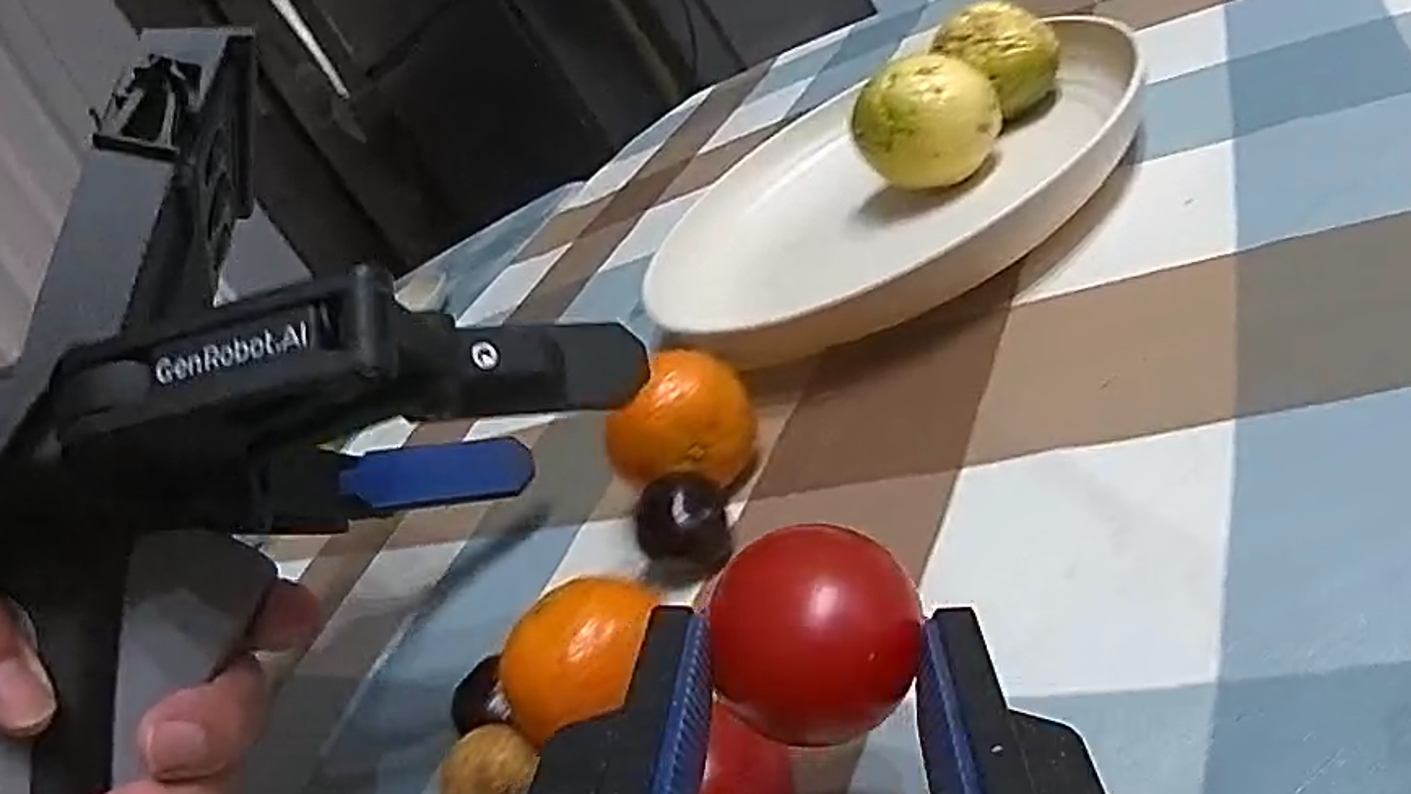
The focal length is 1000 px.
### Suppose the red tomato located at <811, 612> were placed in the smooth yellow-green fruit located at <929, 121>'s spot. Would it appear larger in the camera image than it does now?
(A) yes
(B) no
(B) no

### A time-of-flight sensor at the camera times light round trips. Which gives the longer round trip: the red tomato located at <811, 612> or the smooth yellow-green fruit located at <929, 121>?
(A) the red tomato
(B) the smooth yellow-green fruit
(B) the smooth yellow-green fruit

